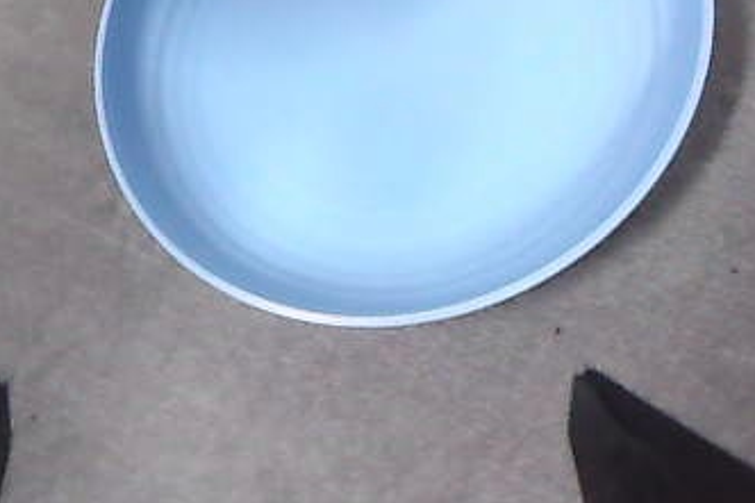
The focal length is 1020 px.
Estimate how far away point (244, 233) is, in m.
0.338
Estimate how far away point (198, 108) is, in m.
0.361
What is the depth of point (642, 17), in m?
0.326
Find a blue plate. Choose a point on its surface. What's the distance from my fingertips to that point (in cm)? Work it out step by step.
Where the fingertips would meet: pixel (294, 407), depth ≈ 12.3 cm
Blue plate: pixel (408, 37), depth ≈ 35.1 cm
Ahead = object depth − fingertip depth = 35.1 − 12.3 = 22.8 cm
Right of the fingertips ≈ 4.1 cm
Down from the fingertips ≈ -7.2 cm
Straight-line distance = √(ahead² + right² + down²) = √(22.8² + 4.1² + (-7.2)²) = 24.3 cm
